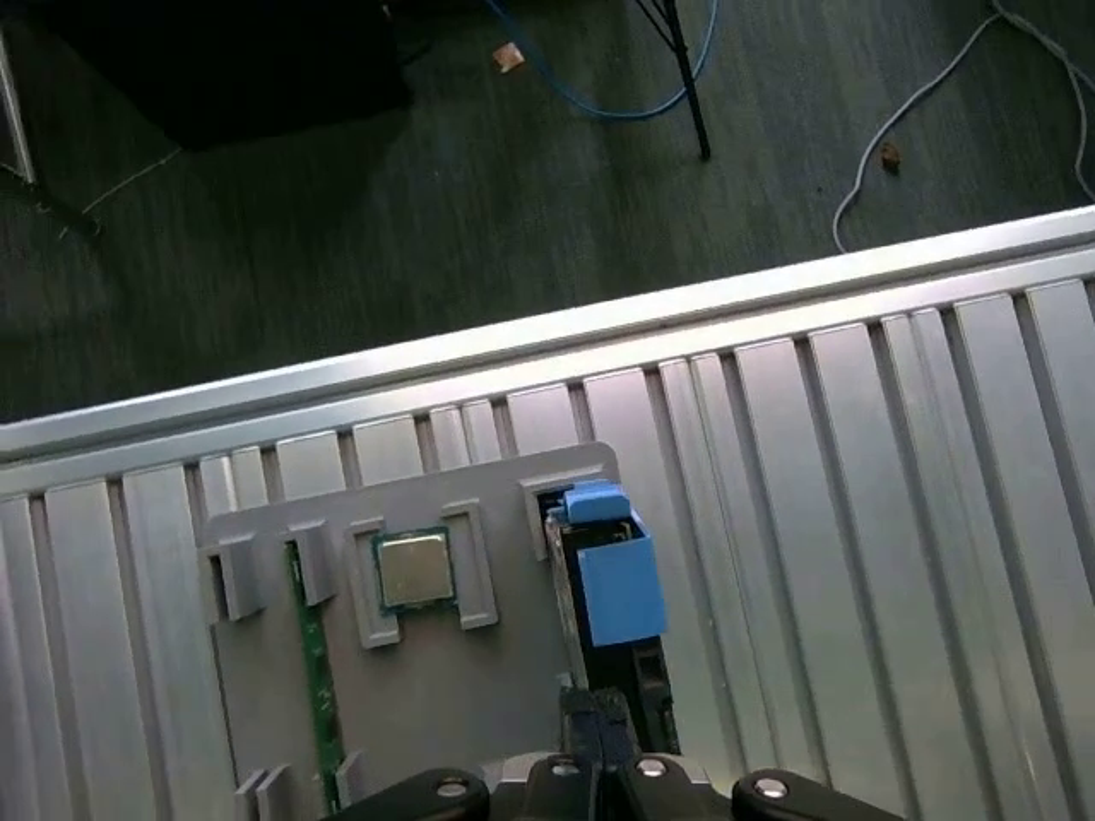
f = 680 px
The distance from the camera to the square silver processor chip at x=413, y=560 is 314mm.
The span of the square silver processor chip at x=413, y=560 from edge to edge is 33mm.
